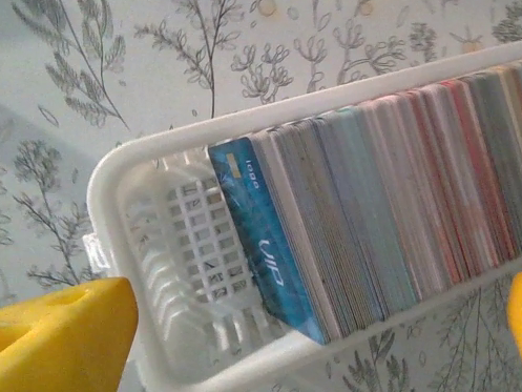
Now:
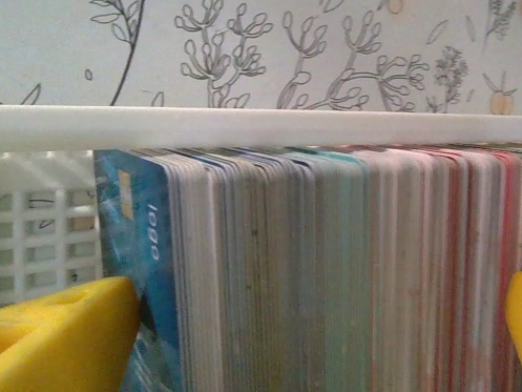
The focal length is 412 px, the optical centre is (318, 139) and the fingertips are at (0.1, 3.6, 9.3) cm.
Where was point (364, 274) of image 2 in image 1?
[373, 171]
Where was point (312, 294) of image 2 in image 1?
[345, 186]
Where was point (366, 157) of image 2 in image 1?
[356, 106]
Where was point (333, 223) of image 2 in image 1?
[345, 145]
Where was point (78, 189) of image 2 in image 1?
[207, 179]
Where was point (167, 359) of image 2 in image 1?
[278, 241]
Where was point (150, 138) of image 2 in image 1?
[236, 129]
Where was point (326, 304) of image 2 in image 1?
[355, 190]
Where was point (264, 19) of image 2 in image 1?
[282, 48]
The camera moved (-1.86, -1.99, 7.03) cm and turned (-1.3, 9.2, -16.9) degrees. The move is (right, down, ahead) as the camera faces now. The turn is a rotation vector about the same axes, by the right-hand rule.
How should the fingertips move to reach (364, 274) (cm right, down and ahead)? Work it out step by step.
In image 1: (373, 171)
Lens distortion: small
With the camera's turn undone = (373, 171) rotated by (1.3, -9.2, 16.9) degrees = (297, 166)
Shift in y = 166 − 274 = -108 px
Pixels from centre = 166 − 139 = 27 px
Depth = (focal length × move down − pixels from centre × move ahead) ÷ shift = (412 × (-1.99) − 27 × 7.03) ÷ (-108) = (-819.88 − 189.81) ÷ (-108) = -1009.69 ÷ (-108) = 9.3 cm
Right of the camera = (x − centre x) × depth ÷ focal length = (364 − 318) × 9.3 ÷ 412 = 1.0 cm
Down from the camera = (y − centre y) × depth ÷ focal length = (274 − 139) × 9.3 ÷ 412 = 3.0 cm
From the fingertips = (right, down, depth) − fingertips = (1.0, 3.0, 9.3) − (0.1, 3.6, 9.3) = (0.9, -0.6, 0.0) cm
Between the fingers? yes
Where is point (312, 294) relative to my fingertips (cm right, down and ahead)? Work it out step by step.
In image 1: (345, 186)
Lens distortion: small
With the camera's turn undone = (345, 186) rotated by (1.3, -9.2, 16.9) degrees = (266, 173)
Shift in y = 173 − 294 = -121 px
Pixels from centre = 173 − 139 = 34 px
Depth = (focal length × move down − pixels from centre × move ahead) ÷ shift = (412 × (-1.99) − 34 × 7.03) ÷ (-121) = (-819.88 − 239.02) ÷ (-121) = -1058.9 ÷ (-121) = 8.8 cm
Right of the camera = (x − centre x) × depth ÷ focal length = (312 − 318) × 8.8 ÷ 412 = -0.1 cm
Down from the camera = (y − centre y) × depth ÷ focal length = (294 − 139) × 8.8 ÷ 412 = 3.3 cm
From the fingertips = (right, down, depth) − fingertips = (-0.1, 3.3, 8.8) − (0.1, 3.6, 9.3) = (-0.2, -0.3, -0.5) cm
Between the fingers? yes
